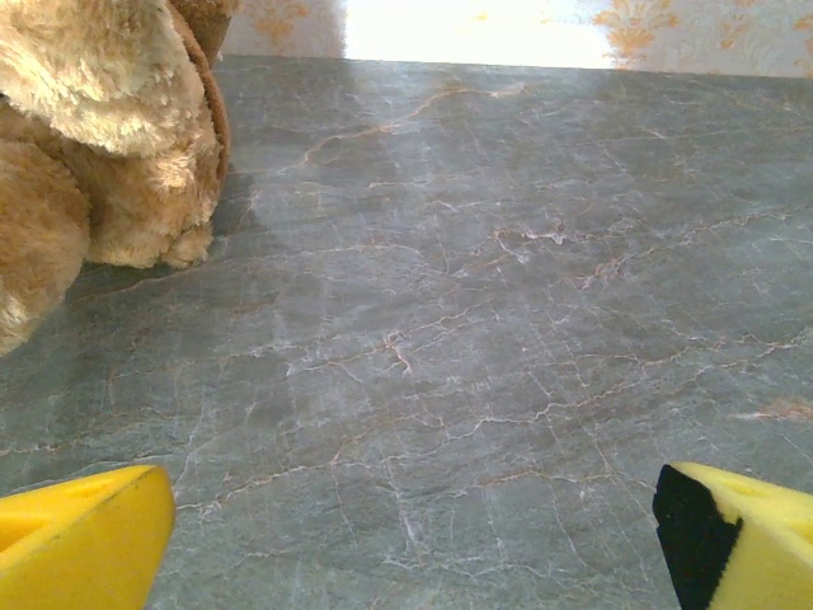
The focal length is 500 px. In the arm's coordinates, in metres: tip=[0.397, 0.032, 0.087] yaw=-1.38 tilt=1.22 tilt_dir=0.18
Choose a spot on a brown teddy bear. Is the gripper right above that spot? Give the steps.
Brown teddy bear: at (102, 140)
Going straight down, the gripper lands at: (403, 599)
Gap right in the picture: about -0.103 m
Gap up in the picture: about 0.115 m
Picture right, in the arm's axes = (cos(yaw), sin(yaw)) = (cos(-1.38), sin(-1.38)) = (0.190, -0.982)
Picture up, in the arm's axes = (-sin(yaw), cos(yaw)) = (0.982, 0.190)
Move = gap right * picture right + gap up * picture up = -0.103 * (0.190, -0.982) + 0.115 * (0.982, 0.190) = (0.093, 0.123) m
New position = tip + move = (0.397, 0.032) + (0.093, 0.123) = (0.490, 0.155) m
Distance to move = sqrt(0.093^2 + 0.123^2) = 0.154 m
Lined up (within 0.02 m)? 0.154 >= 0.02, so no
